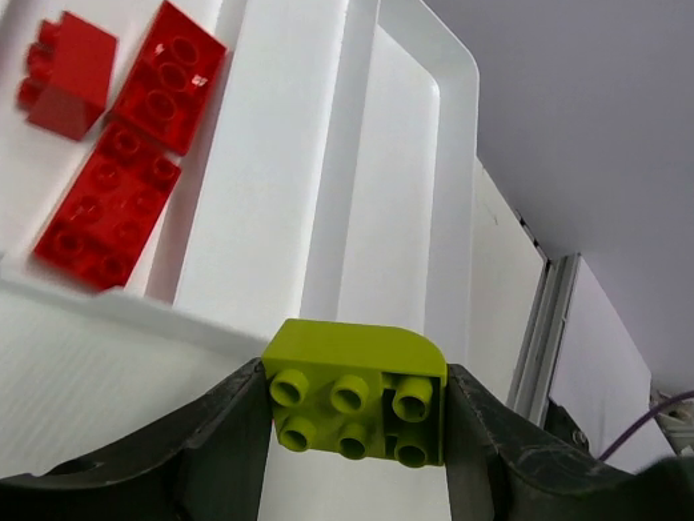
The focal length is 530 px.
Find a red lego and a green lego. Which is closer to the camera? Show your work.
Red lego: pixel (95, 237), depth: about 18.9 cm
Green lego: pixel (357, 391), depth: about 12.6 cm
Depths: 12.6 < 18.9
Answer: green lego
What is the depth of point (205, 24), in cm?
26.1
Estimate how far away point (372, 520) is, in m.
0.293
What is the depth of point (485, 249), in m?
0.431
